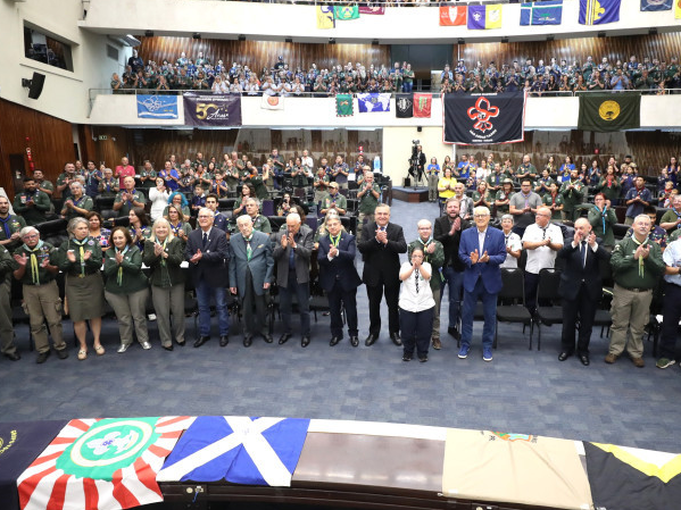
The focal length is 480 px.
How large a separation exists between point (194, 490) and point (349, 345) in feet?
11.3

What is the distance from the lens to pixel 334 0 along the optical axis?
751 inches

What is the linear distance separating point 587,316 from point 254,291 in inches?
166

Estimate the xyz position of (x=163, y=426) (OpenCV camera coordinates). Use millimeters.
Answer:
(-1266, 1240, 3653)

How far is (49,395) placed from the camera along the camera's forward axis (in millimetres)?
5492

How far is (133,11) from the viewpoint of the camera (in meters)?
17.9

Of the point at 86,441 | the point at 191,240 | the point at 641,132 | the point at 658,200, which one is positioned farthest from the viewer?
the point at 641,132

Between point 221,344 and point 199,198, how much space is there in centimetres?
576

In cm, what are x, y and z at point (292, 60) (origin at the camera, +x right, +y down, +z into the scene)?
(-212, -896, 2197)

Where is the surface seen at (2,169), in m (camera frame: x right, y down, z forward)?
(-9.18, -2.37, 14.10)

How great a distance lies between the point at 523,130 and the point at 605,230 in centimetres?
1113

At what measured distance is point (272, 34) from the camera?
19.0 meters

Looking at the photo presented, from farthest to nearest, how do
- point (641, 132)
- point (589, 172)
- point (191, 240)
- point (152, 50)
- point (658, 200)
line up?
point (152, 50)
point (641, 132)
point (589, 172)
point (658, 200)
point (191, 240)

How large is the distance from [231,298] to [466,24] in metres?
16.0

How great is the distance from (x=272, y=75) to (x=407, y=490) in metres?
19.6

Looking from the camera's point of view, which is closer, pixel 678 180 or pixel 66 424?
pixel 66 424

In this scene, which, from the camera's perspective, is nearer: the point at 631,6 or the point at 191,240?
the point at 191,240

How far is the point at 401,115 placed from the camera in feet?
61.1

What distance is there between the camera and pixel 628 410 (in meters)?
4.55

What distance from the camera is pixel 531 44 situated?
20.2 metres

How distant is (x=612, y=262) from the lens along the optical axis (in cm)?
525

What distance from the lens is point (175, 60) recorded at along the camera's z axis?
2158 cm

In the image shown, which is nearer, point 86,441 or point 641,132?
point 86,441
